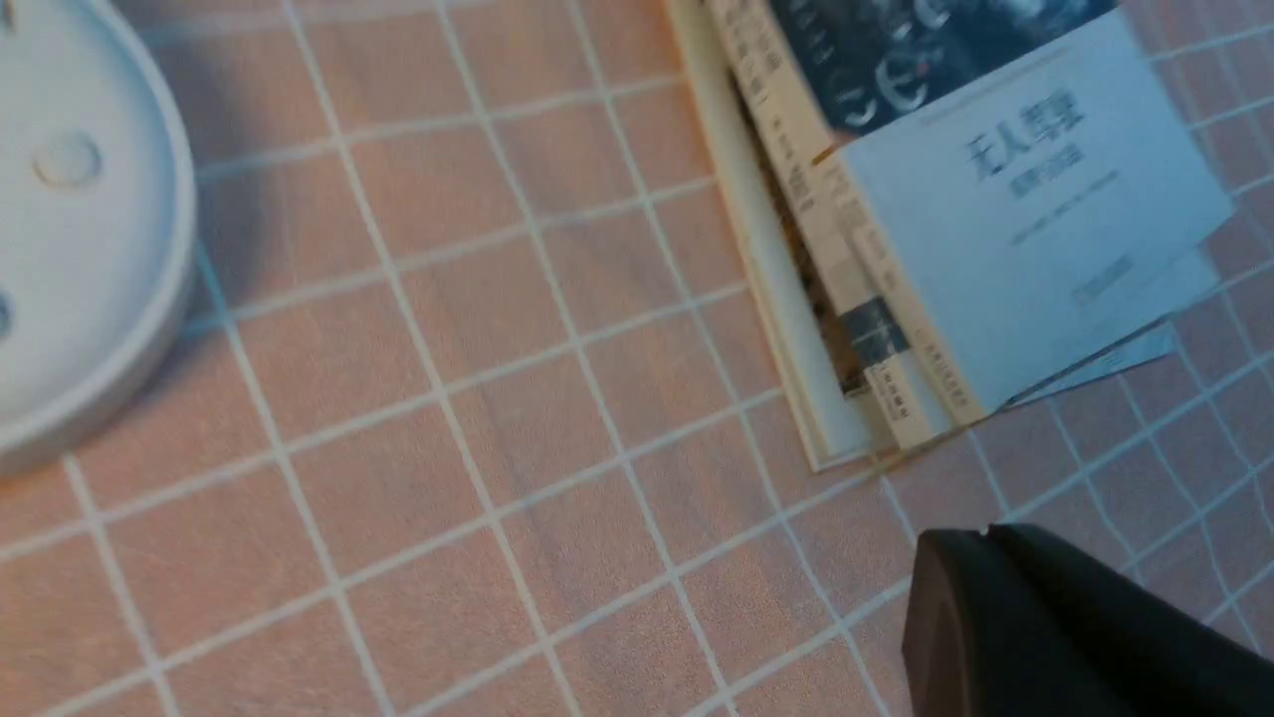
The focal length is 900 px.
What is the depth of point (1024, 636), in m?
0.092
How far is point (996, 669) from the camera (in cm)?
8.8
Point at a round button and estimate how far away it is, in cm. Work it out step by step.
Position in the image: (67, 158)
Endpoints: (55, 141), (81, 183)
Size in pixels = √((81 − 55)² + (183 − 141)²) = 49 px
Real size ≈ 1.1 cm
Distance from the camera = focal length × real size ÷ size in pixels = 900 × 1.1 ÷ 49 = 20.2 cm
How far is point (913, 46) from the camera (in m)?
0.295
